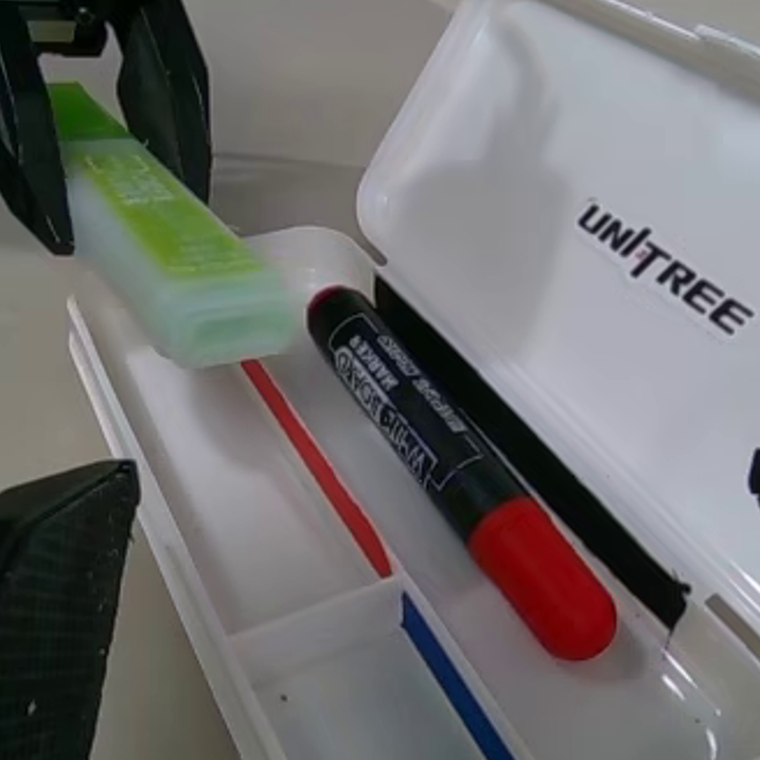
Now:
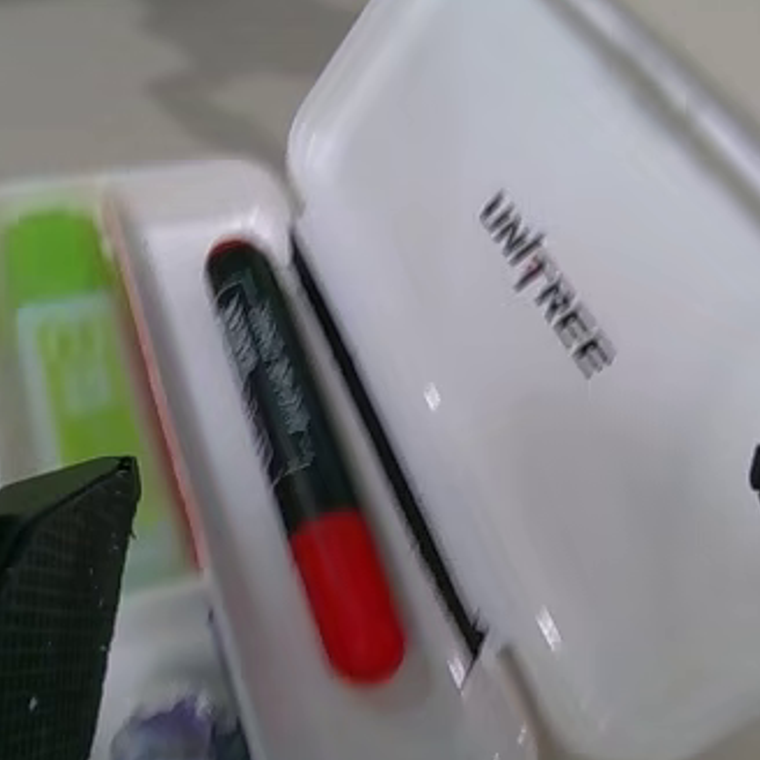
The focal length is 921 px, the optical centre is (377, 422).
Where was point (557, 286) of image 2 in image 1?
[677, 265]
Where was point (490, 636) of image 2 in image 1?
[694, 589]
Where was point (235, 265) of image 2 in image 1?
[345, 304]
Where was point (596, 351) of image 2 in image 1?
[733, 309]
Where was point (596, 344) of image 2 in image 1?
[731, 304]
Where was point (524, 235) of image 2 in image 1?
[629, 231]
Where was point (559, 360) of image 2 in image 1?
[693, 329]
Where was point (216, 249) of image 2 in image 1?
[317, 297]
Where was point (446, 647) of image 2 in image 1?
[642, 617]
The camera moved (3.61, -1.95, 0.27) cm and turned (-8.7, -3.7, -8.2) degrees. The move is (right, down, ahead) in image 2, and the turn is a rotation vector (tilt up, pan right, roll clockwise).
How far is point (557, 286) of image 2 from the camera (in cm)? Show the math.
In image 1: (677, 265)
Lens distortion: small
Corrected for the turn = (677, 265) rotated by (8.7, 3.7, 8.2) degrees = (787, 163)
Parallax in x = 787 - 557 = 230 px
Pixels from centre = 787 - 377 = 410 px
Depth = (focal length * move right - pixels from centre * move ahead) / parallax = (921 * 3.61 - 410 * 0.27) / 230 = (3324.81 - 110.7) / 230 = 3214.11 / 230 = 14.0 cm
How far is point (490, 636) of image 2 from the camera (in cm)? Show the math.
In image 1: (694, 589)
Lens distortion: small
Corrected for the turn = (694, 589) rotated by (8.7, 3.7, 8.2) degrees = (738, 498)
Parallax in x = 738 - 490 = 248 px
Pixels from centre = 738 - 377 = 361 px
Depth = (focal length * move right - pixels from centre * move ahead) / parallax = (921 * 3.61 - 361 * 0.27) / 248 = (3324.81 - 97.47) / 248 = 3227.34 / 248 = 13.0 cm
